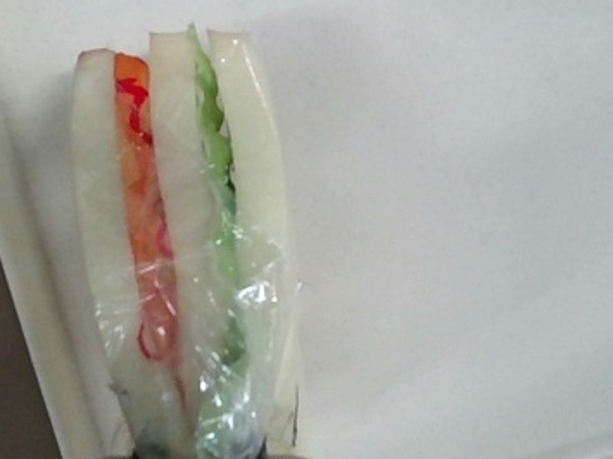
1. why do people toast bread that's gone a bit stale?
Toasting crisps the outside and makes dry bread nicer to eat.
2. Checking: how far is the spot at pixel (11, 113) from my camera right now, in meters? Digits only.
0.212
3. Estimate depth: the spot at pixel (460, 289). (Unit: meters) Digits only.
0.266
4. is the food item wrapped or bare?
Wrapped in clear plastic
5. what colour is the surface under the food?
White
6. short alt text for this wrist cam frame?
Layered sandwich on a white surface
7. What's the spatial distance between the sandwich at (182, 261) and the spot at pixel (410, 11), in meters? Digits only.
0.145
